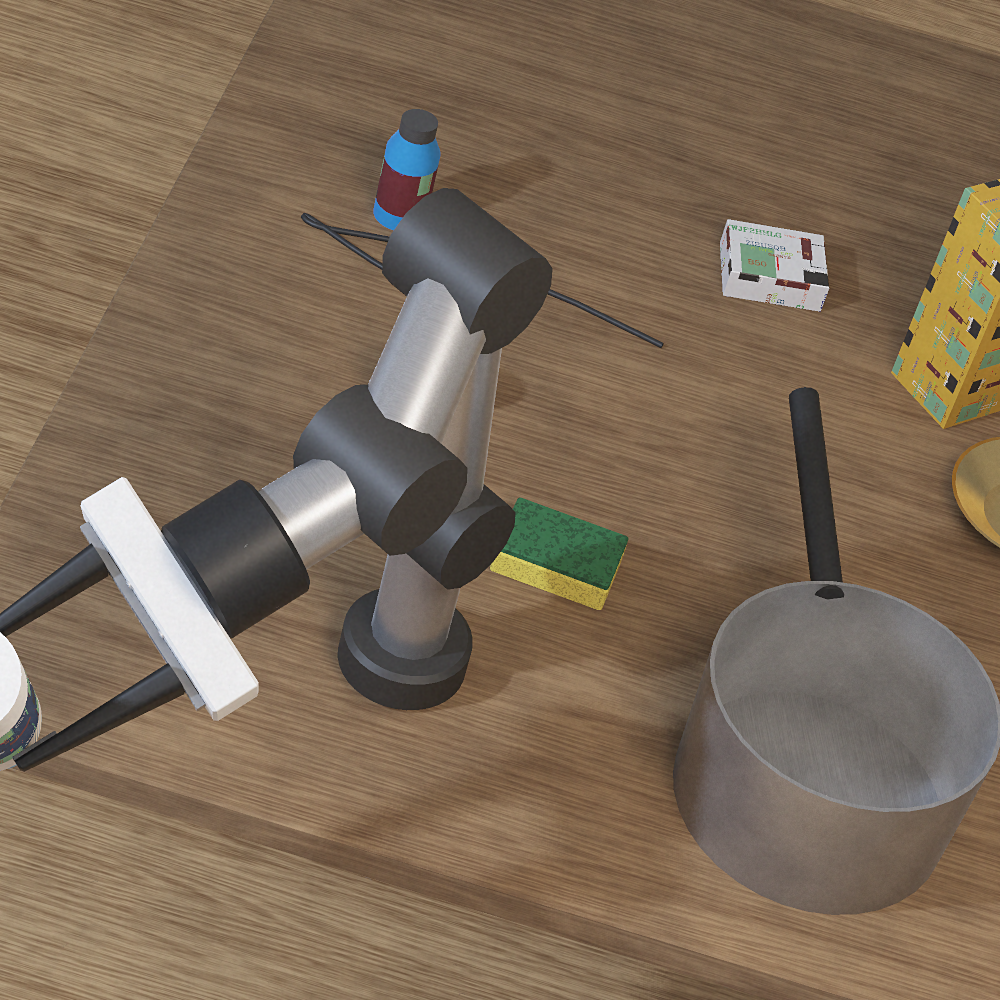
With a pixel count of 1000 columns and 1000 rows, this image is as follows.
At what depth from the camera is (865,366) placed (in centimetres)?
217.1

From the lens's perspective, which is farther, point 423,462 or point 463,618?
point 463,618

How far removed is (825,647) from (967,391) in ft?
1.14

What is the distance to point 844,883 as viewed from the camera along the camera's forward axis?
1.73 metres

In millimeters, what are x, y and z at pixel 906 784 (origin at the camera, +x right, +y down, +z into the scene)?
(284, 199, 1848)

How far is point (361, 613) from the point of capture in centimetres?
182.0

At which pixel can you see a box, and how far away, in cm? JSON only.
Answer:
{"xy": [773, 265], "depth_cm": 219.7}

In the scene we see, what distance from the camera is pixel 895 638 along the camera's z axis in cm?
183.4

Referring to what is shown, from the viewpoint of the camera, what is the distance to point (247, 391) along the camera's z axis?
2007 mm

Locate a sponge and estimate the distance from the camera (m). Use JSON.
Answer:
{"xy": [561, 554], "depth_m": 1.907}

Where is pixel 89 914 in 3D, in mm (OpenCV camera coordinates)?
(-423, 427, 2721)

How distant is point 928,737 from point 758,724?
0.12 meters

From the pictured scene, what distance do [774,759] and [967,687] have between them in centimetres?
14.4

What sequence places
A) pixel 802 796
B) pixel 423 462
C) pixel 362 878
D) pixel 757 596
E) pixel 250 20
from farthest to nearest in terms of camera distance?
pixel 250 20, pixel 362 878, pixel 757 596, pixel 802 796, pixel 423 462

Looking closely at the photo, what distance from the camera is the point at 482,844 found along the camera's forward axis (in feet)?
5.72

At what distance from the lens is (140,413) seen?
77.45 inches

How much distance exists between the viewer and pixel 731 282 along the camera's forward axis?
218.9 centimetres

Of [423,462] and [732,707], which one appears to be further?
[732,707]

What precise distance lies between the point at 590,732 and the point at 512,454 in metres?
0.27
